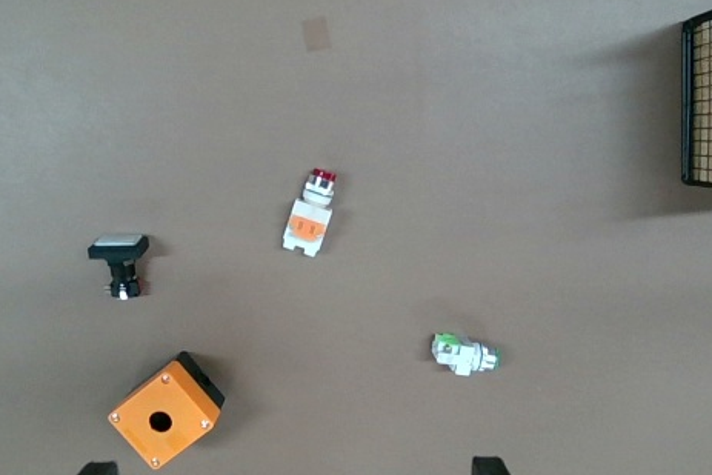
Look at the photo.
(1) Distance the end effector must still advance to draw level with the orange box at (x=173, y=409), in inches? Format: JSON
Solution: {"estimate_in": 15.4}
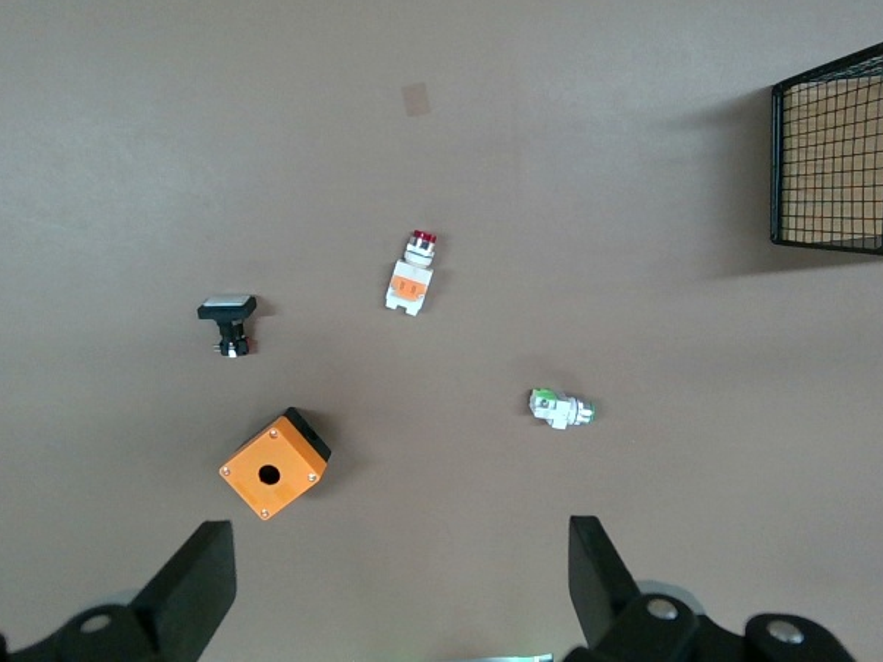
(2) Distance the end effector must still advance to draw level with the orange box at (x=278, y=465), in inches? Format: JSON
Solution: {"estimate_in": 15.3}
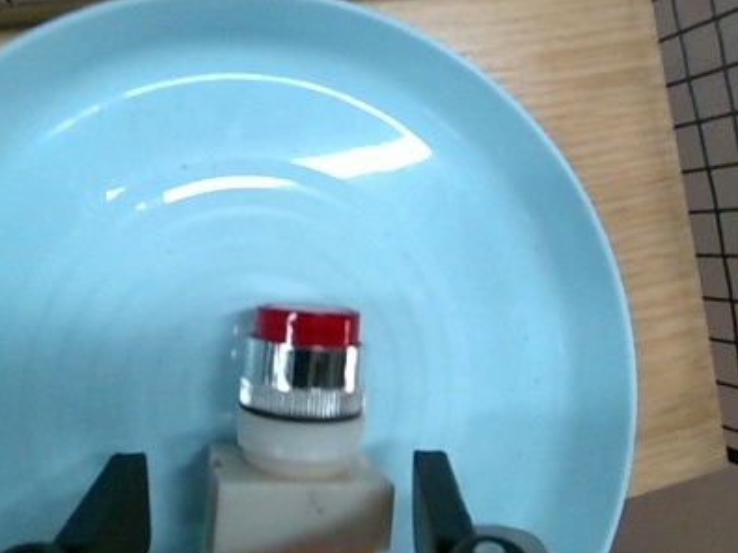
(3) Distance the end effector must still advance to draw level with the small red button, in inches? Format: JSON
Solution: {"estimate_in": 0.6}
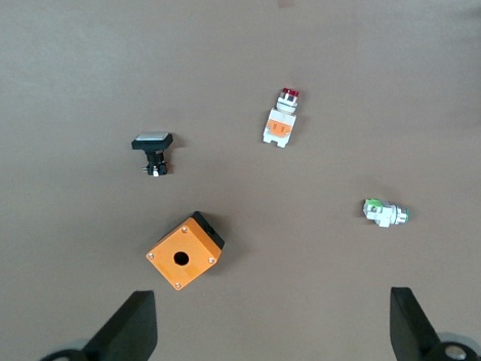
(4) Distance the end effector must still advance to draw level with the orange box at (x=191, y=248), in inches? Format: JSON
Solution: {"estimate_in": 15.3}
